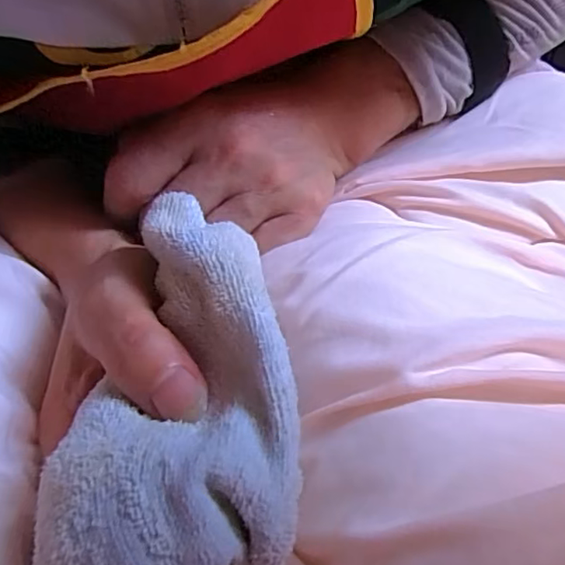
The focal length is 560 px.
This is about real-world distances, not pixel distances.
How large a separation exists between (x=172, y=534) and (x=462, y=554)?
0.078m

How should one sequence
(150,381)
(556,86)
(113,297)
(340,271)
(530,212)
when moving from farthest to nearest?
1. (556,86)
2. (530,212)
3. (340,271)
4. (113,297)
5. (150,381)

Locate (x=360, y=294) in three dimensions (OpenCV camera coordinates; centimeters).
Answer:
(2.8, 0.4, 19.5)

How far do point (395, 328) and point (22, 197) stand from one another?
167 millimetres

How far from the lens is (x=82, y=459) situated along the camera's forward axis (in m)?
0.131

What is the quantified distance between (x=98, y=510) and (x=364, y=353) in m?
0.093

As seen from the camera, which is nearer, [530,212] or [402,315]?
[402,315]

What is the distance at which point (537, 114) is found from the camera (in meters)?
0.299

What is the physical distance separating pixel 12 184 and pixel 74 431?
0.454ft

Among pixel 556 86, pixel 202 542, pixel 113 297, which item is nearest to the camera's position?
pixel 202 542

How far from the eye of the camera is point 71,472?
0.426 feet

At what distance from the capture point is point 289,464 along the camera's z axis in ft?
0.415

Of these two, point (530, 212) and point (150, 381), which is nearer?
point (150, 381)

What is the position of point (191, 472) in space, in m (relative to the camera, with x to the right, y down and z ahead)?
(-0.019, 0.040, 0.118)

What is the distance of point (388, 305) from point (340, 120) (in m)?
0.110

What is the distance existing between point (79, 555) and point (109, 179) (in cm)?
14.2

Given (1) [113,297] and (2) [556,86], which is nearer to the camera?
(1) [113,297]

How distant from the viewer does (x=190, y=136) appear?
0.709 feet

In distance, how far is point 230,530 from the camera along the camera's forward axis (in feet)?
0.385

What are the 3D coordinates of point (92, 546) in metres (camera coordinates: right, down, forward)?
(-0.039, 0.055, 0.117)

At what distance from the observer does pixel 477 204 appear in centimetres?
25.8

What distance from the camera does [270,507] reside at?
0.118 metres

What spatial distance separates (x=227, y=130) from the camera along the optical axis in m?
0.218
